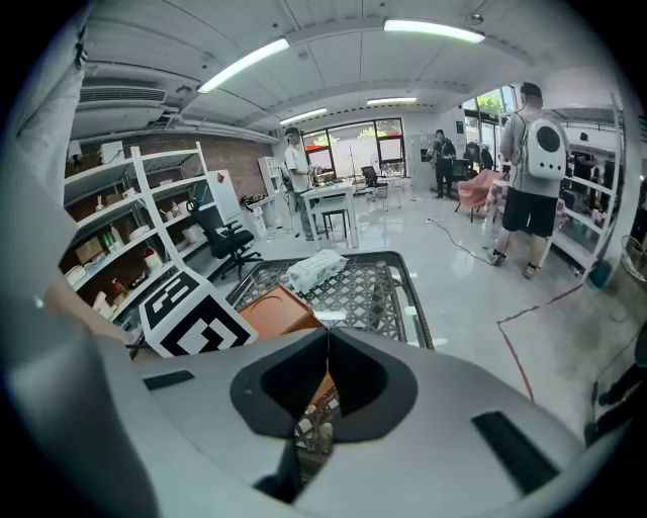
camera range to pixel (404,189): 434.5 cm
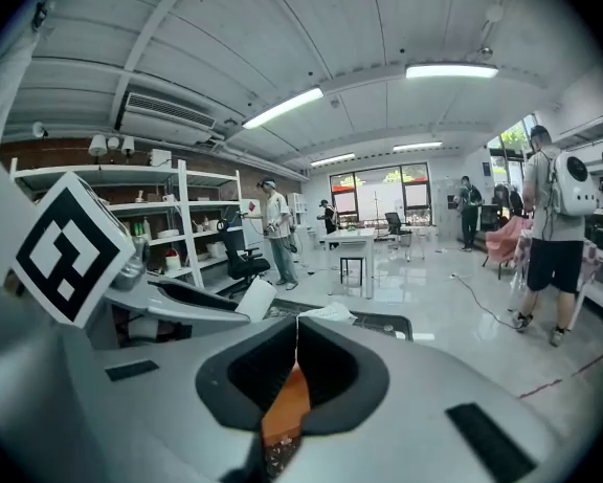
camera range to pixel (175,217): 206.6 cm
